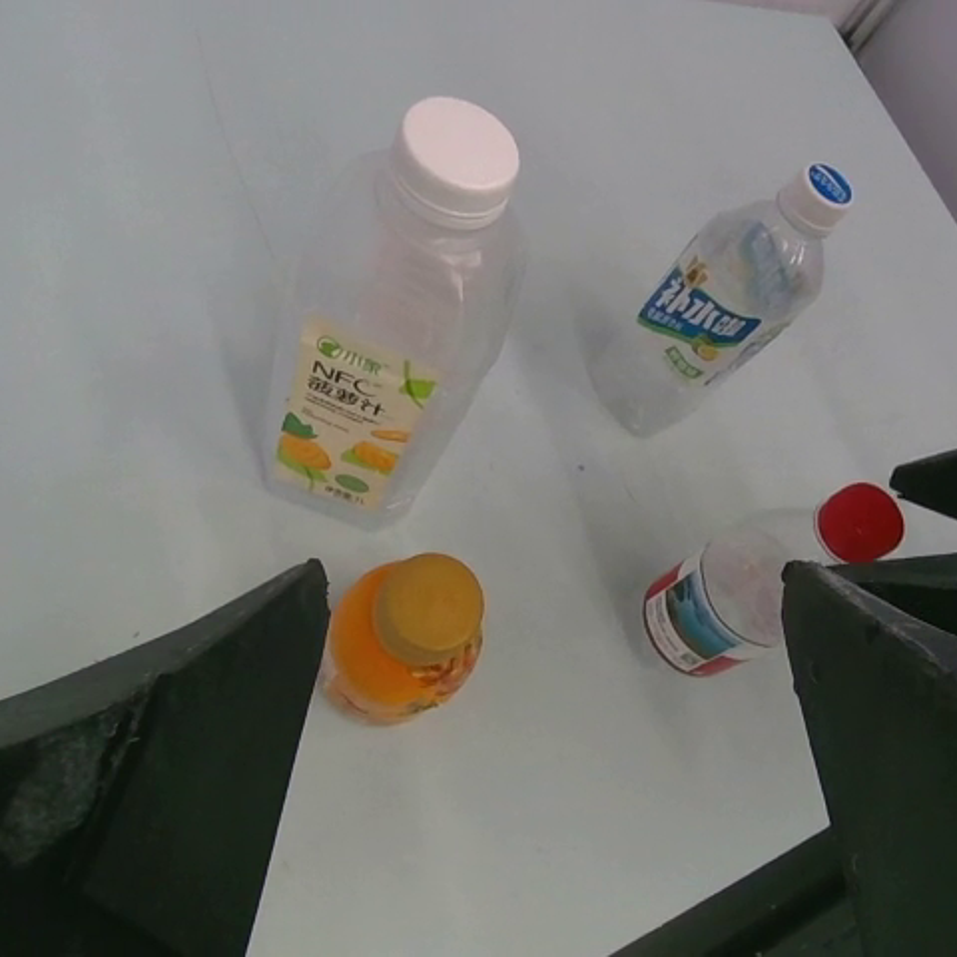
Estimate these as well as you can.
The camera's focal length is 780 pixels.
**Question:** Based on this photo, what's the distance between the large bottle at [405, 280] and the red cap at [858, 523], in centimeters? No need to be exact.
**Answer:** About 20 centimeters.

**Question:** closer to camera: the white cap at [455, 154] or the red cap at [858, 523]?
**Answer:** The white cap.

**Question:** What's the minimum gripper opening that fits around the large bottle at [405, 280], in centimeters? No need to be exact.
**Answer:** About 8 centimeters.

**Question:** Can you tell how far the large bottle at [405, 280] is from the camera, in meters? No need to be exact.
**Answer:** About 0.26 meters.

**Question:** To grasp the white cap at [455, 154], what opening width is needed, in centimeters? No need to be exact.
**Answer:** About 4 centimeters.

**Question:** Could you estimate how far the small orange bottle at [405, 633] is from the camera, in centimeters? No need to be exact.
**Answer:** About 28 centimeters.

